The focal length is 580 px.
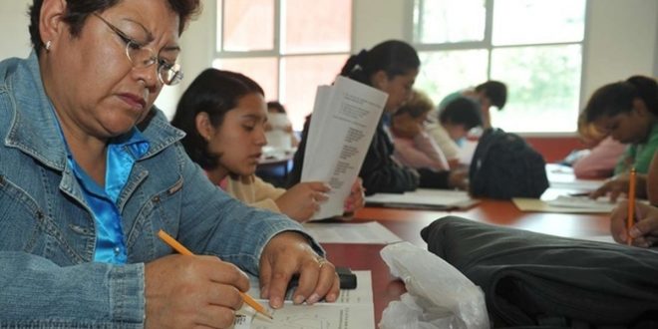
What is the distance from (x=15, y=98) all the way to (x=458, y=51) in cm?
600

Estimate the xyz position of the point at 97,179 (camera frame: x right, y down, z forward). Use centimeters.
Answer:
(-39, 3, 96)

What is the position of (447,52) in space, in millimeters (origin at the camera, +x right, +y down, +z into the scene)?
(1316, -1249, 6422)

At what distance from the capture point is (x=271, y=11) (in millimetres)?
7203

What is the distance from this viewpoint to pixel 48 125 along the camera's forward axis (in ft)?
2.69

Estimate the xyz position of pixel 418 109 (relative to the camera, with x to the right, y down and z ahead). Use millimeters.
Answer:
(520, -322, 3359)

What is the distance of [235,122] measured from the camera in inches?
62.5

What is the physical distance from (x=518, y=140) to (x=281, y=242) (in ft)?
4.99

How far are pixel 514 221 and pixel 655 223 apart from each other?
0.55m

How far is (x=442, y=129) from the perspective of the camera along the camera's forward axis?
378 centimetres

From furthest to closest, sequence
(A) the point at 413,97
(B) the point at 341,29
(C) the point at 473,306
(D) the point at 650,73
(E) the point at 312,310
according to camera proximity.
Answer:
(B) the point at 341,29 → (D) the point at 650,73 → (A) the point at 413,97 → (E) the point at 312,310 → (C) the point at 473,306

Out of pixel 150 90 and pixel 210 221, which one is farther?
pixel 210 221

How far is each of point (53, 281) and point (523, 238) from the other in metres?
0.56

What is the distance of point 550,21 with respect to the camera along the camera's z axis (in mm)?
6078

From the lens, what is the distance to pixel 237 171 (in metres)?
1.63

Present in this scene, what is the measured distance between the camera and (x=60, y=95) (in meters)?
0.85

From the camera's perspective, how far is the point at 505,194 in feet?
7.11

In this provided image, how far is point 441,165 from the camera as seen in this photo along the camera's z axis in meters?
3.22

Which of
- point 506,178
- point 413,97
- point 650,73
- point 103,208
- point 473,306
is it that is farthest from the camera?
point 650,73

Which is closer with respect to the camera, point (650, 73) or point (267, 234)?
point (267, 234)

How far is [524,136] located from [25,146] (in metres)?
5.89

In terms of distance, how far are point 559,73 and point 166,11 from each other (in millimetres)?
5914
